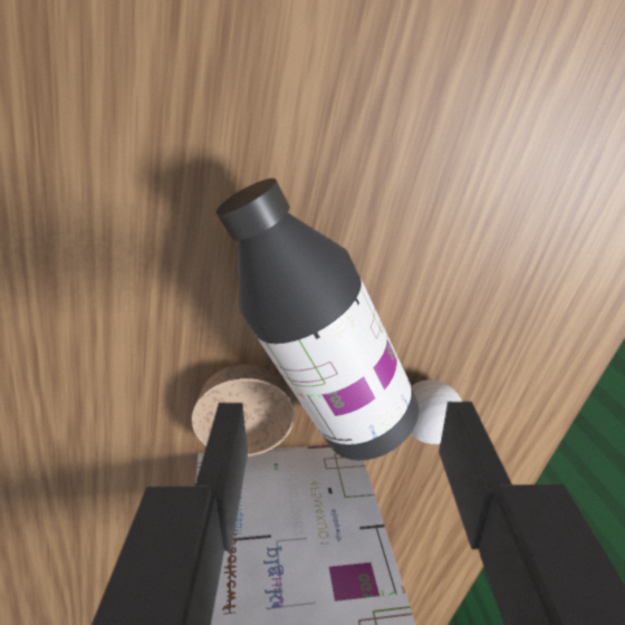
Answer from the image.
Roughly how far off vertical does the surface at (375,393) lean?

68 degrees

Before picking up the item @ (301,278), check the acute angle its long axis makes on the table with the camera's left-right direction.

65 degrees

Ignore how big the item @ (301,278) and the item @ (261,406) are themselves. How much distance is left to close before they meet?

0.4 inches

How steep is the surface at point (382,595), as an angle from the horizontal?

90 degrees

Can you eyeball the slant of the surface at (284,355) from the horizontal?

40 degrees

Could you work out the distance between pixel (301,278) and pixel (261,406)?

4.9 inches

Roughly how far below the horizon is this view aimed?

60 degrees

